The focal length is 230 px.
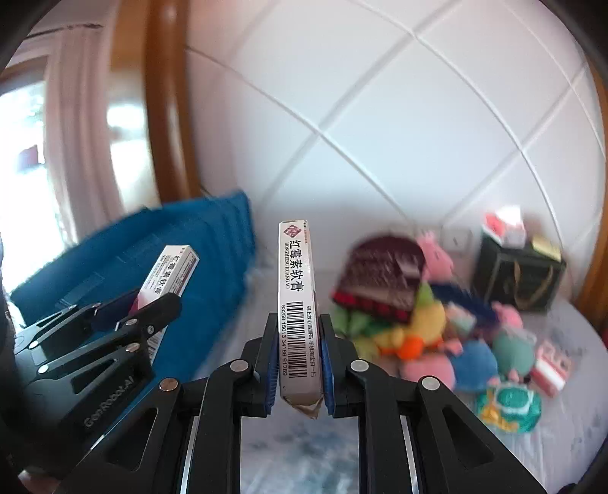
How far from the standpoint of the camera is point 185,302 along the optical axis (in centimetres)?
34.4

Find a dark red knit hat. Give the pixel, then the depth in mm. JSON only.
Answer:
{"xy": [384, 274], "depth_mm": 397}

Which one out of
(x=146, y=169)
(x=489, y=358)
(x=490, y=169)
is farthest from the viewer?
(x=146, y=169)

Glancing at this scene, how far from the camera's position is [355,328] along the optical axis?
1.332 feet

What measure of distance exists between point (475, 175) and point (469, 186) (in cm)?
3.8

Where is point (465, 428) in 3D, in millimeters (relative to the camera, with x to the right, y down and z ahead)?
(48, 49, 41)

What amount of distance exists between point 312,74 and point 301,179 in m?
0.322

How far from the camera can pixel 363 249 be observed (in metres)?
0.480

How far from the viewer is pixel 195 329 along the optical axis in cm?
37.3

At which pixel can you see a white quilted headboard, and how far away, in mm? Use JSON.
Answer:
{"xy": [380, 114], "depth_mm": 505}

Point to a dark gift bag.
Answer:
(517, 274)

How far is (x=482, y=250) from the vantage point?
49.9 cm

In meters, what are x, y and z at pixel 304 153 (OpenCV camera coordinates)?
(0.012, -0.302, 0.625)

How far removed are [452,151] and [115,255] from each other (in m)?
0.979

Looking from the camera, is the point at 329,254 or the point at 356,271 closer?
the point at 356,271

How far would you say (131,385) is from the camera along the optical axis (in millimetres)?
68

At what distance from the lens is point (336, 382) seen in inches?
2.78

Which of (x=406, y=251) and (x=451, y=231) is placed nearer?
(x=406, y=251)

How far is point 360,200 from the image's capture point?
636mm

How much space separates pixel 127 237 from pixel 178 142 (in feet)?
1.111
